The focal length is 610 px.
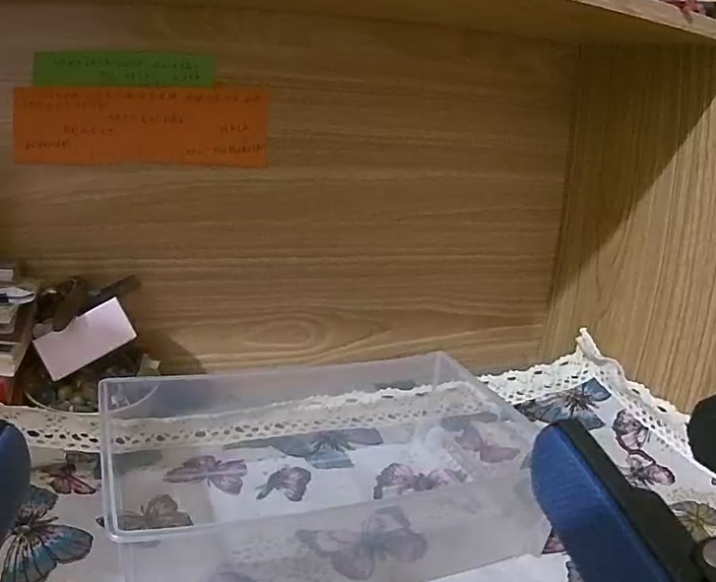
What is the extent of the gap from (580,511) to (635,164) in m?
0.49

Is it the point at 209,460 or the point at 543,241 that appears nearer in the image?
the point at 209,460

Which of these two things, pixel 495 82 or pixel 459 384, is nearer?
pixel 459 384

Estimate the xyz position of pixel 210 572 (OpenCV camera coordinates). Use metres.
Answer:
(-0.066, 0.135, 0.259)

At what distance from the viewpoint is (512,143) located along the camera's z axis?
565 millimetres

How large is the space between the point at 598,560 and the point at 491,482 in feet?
0.76

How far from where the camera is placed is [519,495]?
0.32 m

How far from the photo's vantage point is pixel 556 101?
568 mm

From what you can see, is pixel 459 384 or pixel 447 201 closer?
pixel 459 384

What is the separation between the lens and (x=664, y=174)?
1.554 ft

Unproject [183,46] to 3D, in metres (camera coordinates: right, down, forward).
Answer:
(-0.132, -0.189, 0.427)

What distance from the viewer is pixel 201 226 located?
0.48 meters

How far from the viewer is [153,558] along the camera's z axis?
0.801 feet

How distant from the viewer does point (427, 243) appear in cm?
56.5

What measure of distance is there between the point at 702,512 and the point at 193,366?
0.43 m

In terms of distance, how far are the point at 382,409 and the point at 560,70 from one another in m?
0.37

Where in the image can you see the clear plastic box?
(309, 482)

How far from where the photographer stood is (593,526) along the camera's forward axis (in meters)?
0.09
